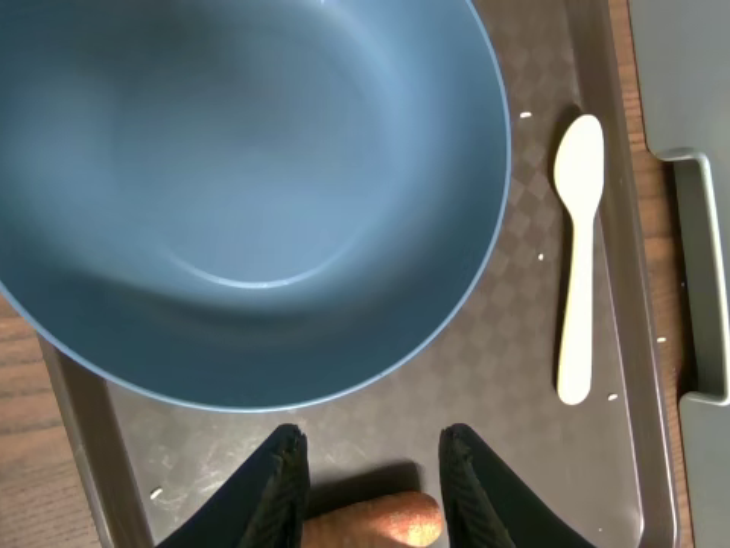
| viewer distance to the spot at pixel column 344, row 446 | 24 centimetres. |
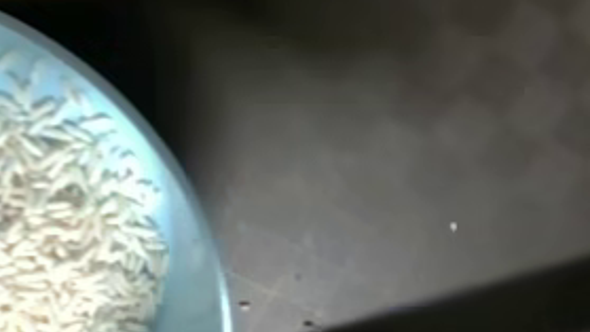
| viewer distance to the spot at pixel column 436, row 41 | 15 centimetres. |
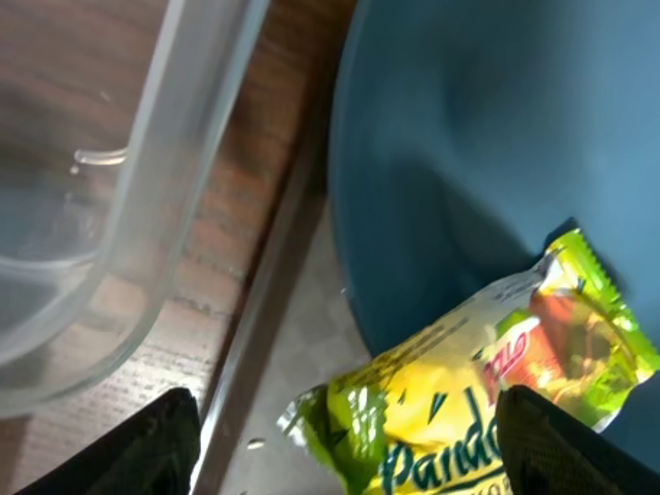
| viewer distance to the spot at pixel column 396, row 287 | 14 centimetres. |
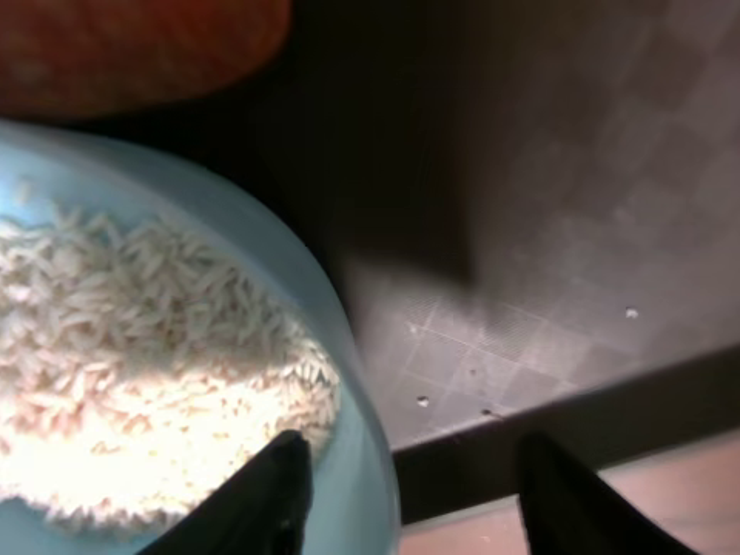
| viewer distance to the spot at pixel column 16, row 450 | 12 centimetres. |
